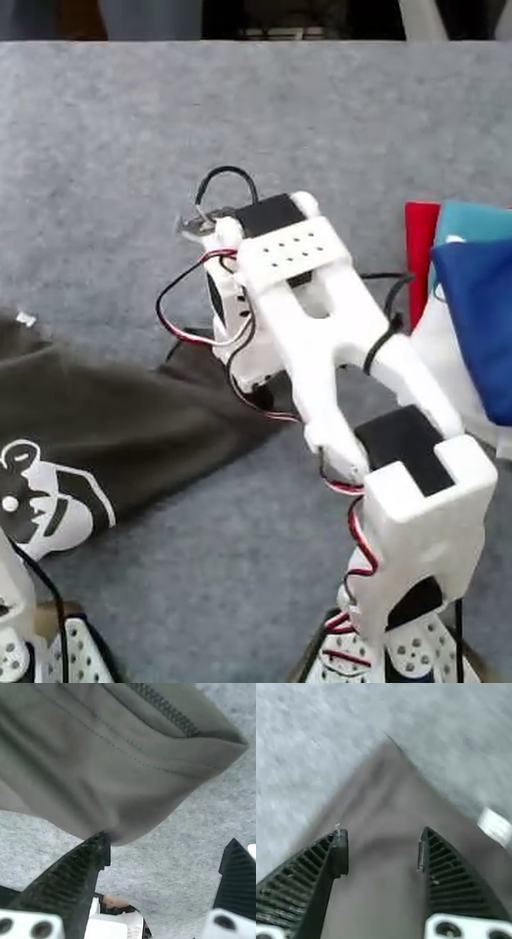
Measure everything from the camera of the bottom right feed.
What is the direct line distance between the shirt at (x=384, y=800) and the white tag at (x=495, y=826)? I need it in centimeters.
6.4 cm
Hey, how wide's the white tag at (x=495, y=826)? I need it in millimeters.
13 mm
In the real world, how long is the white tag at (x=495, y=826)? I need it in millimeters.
23 mm
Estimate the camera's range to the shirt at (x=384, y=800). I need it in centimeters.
16.9 cm
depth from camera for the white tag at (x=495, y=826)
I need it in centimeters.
16.9 cm
